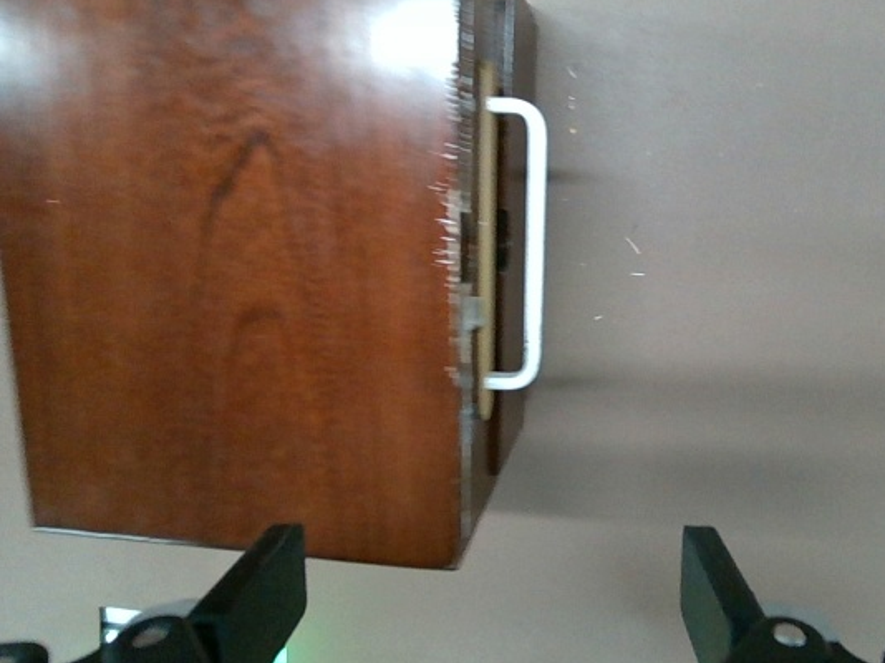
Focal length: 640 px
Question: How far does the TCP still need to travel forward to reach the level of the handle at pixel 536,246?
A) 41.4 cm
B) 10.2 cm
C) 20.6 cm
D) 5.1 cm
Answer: C) 20.6 cm

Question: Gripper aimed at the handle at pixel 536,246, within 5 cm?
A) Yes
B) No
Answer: B) No

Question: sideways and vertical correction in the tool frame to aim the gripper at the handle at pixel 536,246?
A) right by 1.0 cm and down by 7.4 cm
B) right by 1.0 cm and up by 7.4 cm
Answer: B) right by 1.0 cm and up by 7.4 cm

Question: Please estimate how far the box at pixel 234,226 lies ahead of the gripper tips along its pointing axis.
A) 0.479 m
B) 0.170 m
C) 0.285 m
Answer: B) 0.170 m

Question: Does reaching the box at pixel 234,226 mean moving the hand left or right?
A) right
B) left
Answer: B) left

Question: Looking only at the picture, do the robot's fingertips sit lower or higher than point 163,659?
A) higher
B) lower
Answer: A) higher

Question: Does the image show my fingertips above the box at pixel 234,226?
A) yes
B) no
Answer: B) no

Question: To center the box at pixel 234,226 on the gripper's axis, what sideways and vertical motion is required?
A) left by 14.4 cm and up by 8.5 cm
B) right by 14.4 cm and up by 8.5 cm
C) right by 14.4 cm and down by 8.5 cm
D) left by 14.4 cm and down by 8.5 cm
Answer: A) left by 14.4 cm and up by 8.5 cm

